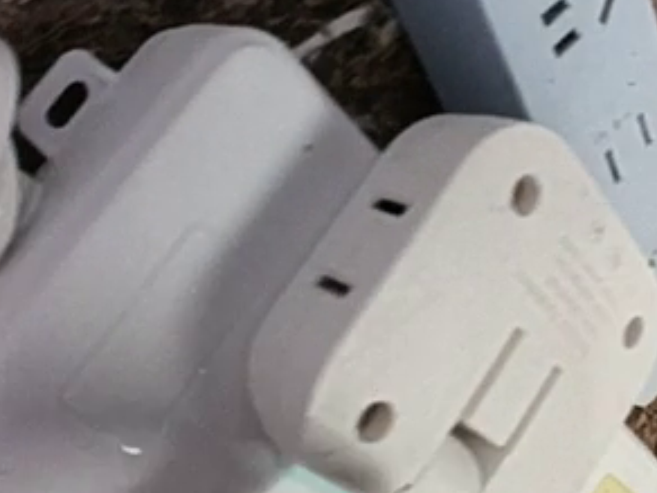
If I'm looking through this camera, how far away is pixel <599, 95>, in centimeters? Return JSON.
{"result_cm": 13.7}

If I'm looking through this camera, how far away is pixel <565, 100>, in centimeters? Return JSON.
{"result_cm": 13.2}

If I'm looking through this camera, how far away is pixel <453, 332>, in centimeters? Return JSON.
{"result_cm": 9.9}

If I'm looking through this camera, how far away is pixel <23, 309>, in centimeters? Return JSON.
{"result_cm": 8.4}

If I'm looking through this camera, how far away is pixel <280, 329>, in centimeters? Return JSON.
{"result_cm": 9.8}

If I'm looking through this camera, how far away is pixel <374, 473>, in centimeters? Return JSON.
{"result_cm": 9.8}

